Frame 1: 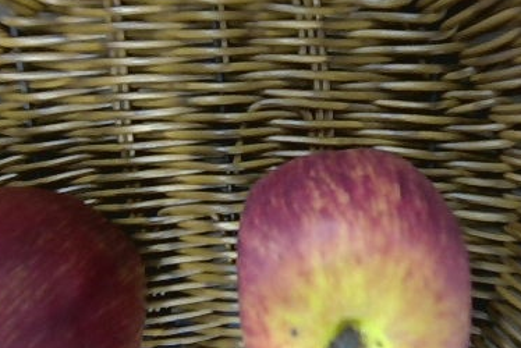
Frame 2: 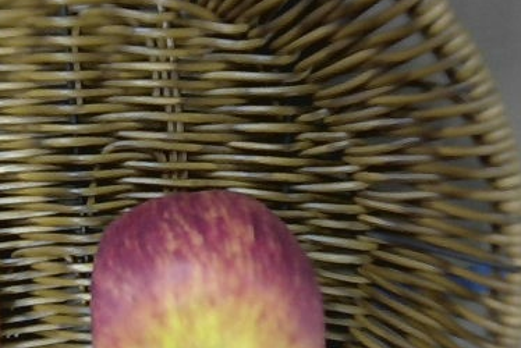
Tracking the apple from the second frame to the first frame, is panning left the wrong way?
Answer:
Yes.
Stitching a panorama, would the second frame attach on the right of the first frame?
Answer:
Yes.
